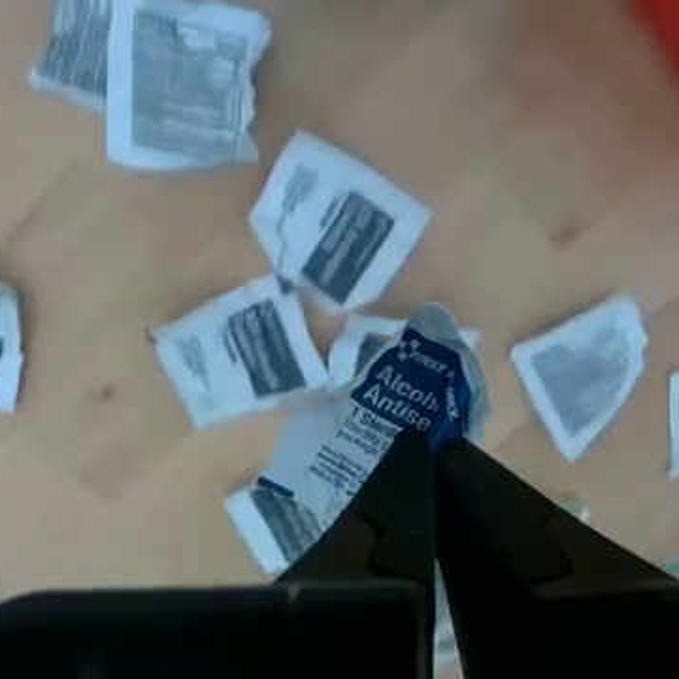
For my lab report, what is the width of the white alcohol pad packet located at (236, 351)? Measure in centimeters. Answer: 5.3 centimeters
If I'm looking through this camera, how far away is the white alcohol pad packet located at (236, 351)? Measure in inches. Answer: 8.7 inches
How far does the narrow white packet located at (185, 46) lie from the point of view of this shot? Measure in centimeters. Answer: 18.0 centimeters
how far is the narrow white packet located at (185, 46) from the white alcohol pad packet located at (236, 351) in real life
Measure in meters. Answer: 0.100 meters
